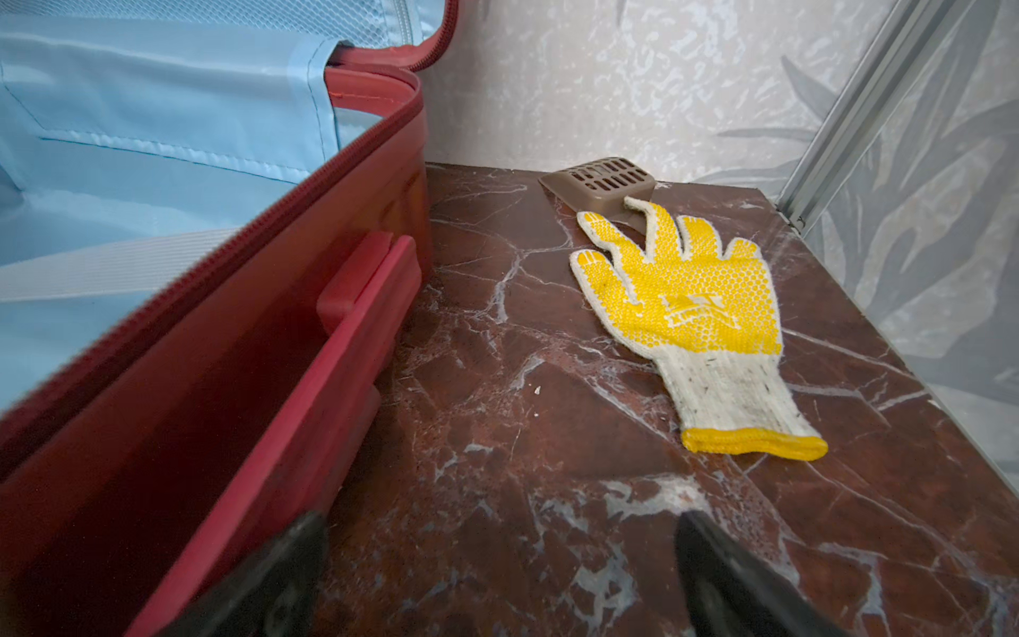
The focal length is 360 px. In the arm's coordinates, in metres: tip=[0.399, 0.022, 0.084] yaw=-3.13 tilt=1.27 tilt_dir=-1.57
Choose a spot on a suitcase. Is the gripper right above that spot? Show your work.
Suitcase: pixel (139, 434)
Spot straight below the gripper: (495, 595)
Offset right in the picture ≈ -0.079 m
Offset up in the picture ≈ 0.007 m
Picture right, in the arm's axes = (cos(yaw), sin(yaw)) = (cos(-3.13), sin(-3.13)) = (-1.000, -0.012)
Picture up, in the arm's axes = (-sin(yaw), cos(yaw)) = (0.012, -1.000)
Move = offset right × picture right + offset up × picture up = -0.079 × (-1.000, -0.012) + 0.007 × (0.012, -1.000) = (0.079, -0.006) m
Target = tip + move = (0.399, 0.022) + (0.079, -0.006) = (0.478, 0.016) m
Distance to move = √(0.079² + (-0.006)²) = 0.079 m
Lined up (within 0.02 m)? 0.079 ≥ 0.02, so no
